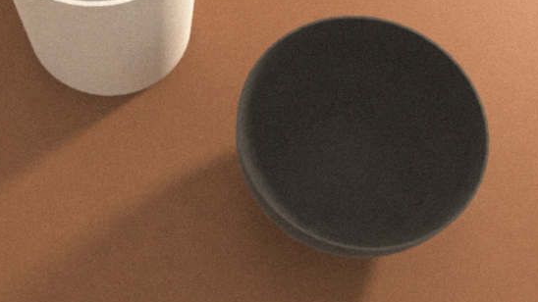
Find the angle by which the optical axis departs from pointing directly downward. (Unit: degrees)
23
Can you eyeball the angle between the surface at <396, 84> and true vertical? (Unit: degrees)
32
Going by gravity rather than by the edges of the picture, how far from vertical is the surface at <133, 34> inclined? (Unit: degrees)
2
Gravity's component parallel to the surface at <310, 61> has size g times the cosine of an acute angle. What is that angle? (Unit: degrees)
24
